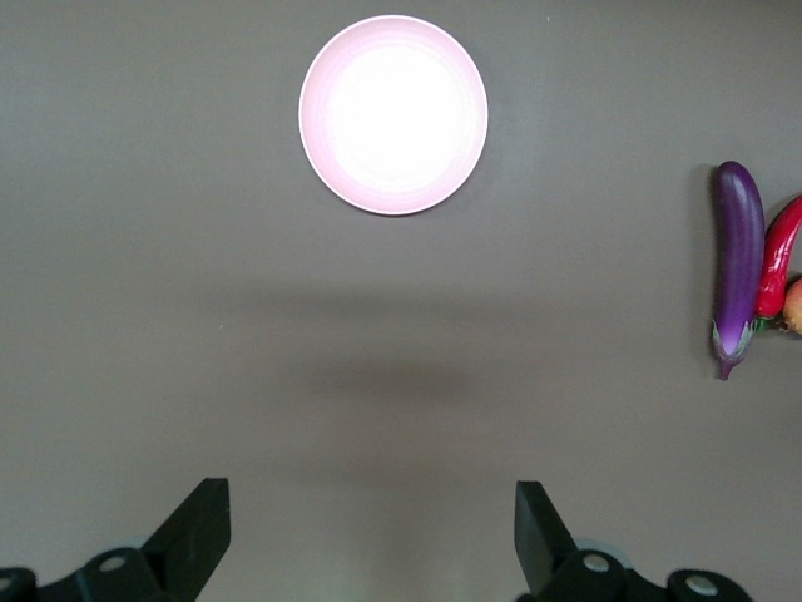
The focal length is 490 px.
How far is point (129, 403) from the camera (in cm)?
59.7
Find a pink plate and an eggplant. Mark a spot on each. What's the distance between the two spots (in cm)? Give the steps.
Pink plate: at (394, 100), depth ≈ 51.5 cm
Eggplant: at (739, 206), depth ≈ 51.0 cm
Offset in the image plane ≈ 38.3 cm
Depth offset = 51.5 − 51.0 = 0.5 cm
Straight-line distance = √(offset in the image plane² + depth offset²) = √(38.3² + 0.5²) = 38.3 cm
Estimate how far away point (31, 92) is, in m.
0.524
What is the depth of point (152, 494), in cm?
62.2
